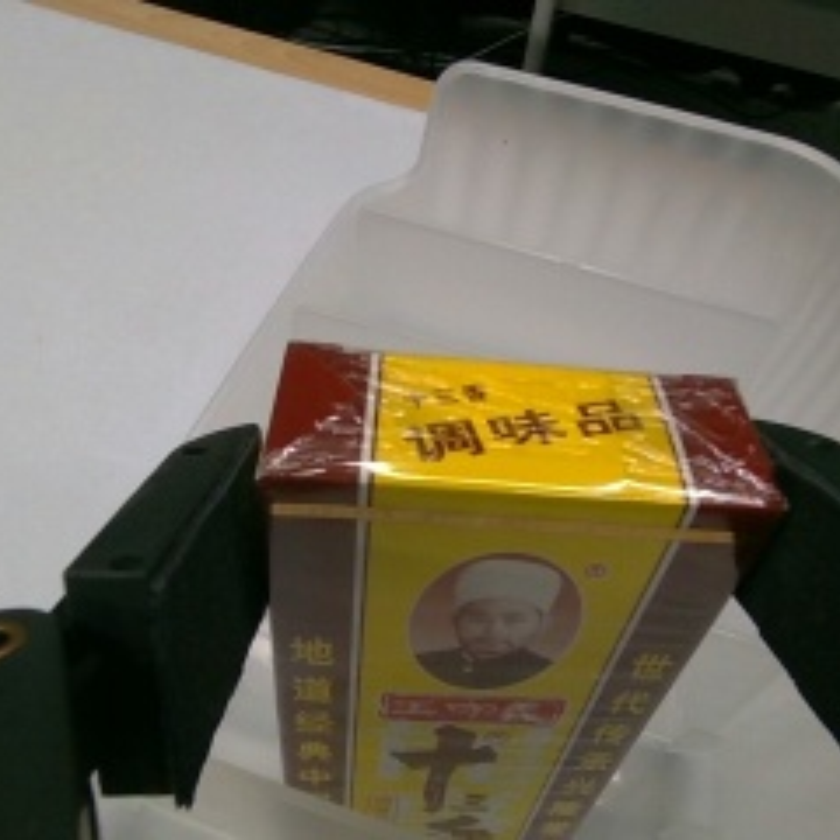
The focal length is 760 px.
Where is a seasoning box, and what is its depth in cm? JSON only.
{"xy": [526, 509], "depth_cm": 7.8}
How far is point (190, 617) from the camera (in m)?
0.068
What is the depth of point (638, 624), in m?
0.091
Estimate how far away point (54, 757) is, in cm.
5.1
